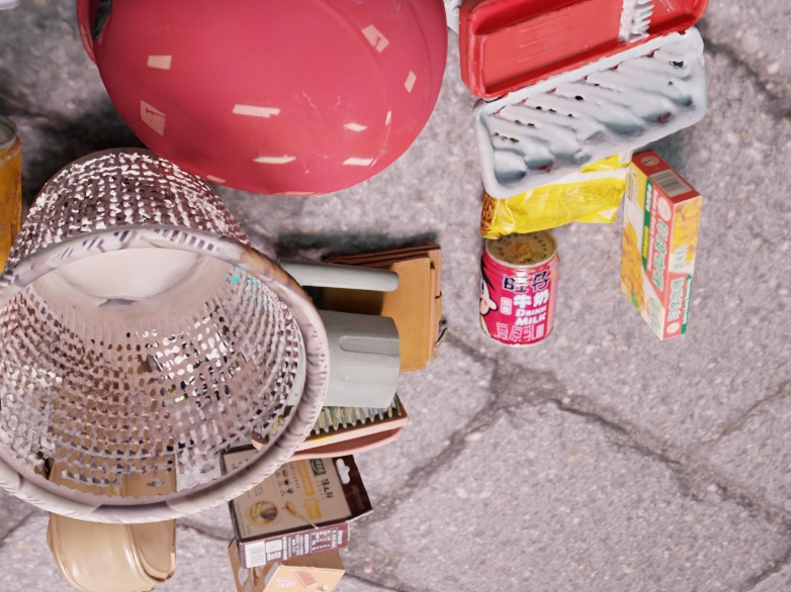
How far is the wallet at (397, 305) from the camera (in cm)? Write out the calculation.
Edges: (400, 248), (400, 371)
Physical size ~ 11.0 cm
Apparent size = 371 - 248 = 123 px
Focal length ~ 930 px
Distance = focal length * physical size / apparent size = 930 * 11.0 / 123 = 83.2 cm
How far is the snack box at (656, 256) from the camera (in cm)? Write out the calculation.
Edges: (666, 162), (649, 324)
Physical size ~ 14.4 cm
Apparent size = sqrt((666 - 649)**2 + (324 - 162)**2) = 163 px
Distance = focal length * physical size / apparent size = 930 * 14.4 / 163 = 82.2 cm
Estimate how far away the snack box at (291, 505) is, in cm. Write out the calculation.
Edges: (232, 525), (368, 494)
Physical size ~ 13.3 cm
Apparent size = sqrt((368 - 232)**2 + (525 - 494)**2) = 139 px
Distance = focal length * physical size / apparent size = 930 * 13.3 / 139 = 89.0 cm
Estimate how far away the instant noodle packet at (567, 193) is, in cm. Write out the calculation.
Edges: (480, 228), (626, 184)
Physical size ~ 12.5 cm
Apparent size = sqrt((626 - 480)**2 + (228 - 184)**2) = 152 px
Distance = focal length * physical size / apparent size = 930 * 12.5 / 152 = 76.5 cm
